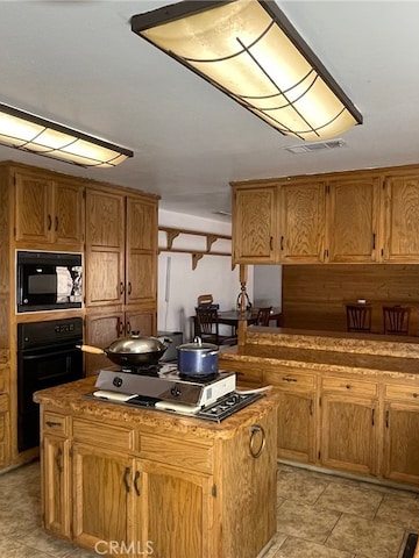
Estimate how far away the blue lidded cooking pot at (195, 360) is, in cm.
211.3
